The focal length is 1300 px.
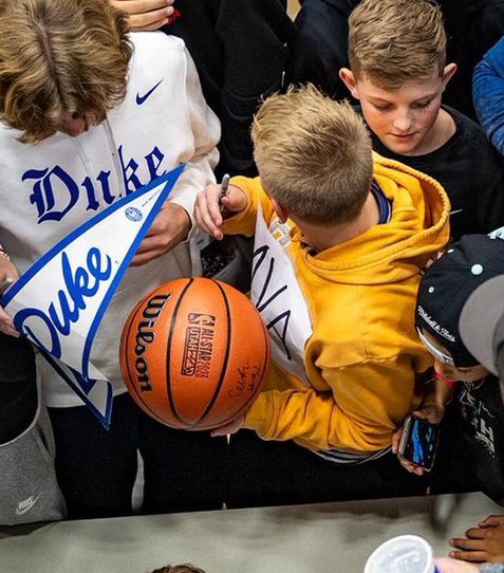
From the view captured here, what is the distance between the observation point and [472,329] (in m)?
2.23

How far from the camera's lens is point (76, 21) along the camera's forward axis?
261 cm

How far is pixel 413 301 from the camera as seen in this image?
109 inches

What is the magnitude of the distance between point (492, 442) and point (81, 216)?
40.4 inches

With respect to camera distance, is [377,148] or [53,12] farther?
[377,148]

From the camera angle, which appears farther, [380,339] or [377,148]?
[377,148]

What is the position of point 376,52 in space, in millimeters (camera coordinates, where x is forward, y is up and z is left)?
(2965, 525, -279)

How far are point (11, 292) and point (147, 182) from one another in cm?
40

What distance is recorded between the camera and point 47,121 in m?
2.64

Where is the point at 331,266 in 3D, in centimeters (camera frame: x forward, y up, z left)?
(277, 4, -17)

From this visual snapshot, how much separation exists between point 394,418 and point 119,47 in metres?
0.99

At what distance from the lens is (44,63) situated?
2582 mm

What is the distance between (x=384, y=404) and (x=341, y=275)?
30 centimetres

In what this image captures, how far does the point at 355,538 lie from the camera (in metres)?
3.04

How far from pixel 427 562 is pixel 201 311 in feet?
2.85

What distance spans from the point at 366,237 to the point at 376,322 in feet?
0.61

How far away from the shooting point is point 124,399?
3218mm

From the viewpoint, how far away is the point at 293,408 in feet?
9.42

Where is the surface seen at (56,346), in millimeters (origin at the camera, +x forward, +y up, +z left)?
(2786, -129, 422)

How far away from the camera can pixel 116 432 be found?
3242 millimetres
